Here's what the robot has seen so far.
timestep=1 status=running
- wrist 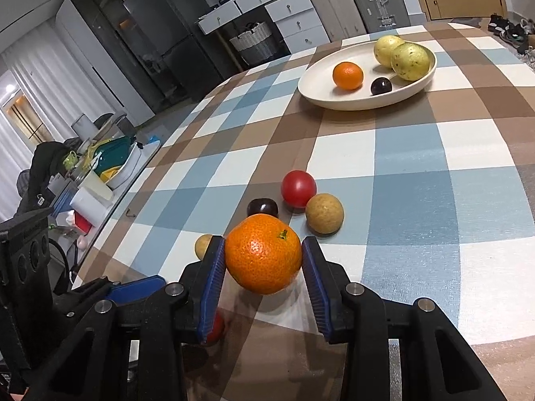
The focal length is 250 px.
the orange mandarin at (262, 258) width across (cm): 4
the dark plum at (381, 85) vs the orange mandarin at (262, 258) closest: orange mandarin
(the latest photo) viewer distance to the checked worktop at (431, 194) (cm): 15
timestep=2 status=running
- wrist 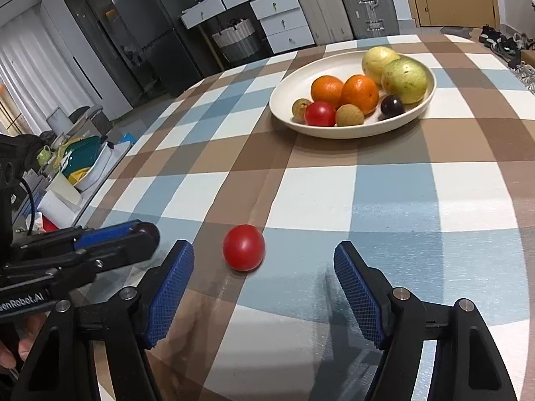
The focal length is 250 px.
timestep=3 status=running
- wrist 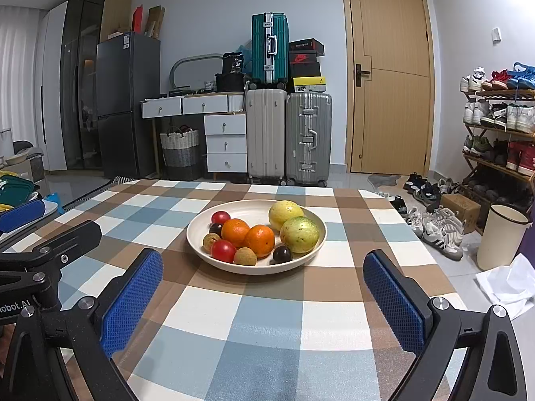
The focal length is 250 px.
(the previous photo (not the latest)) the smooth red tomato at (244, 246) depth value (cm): 15
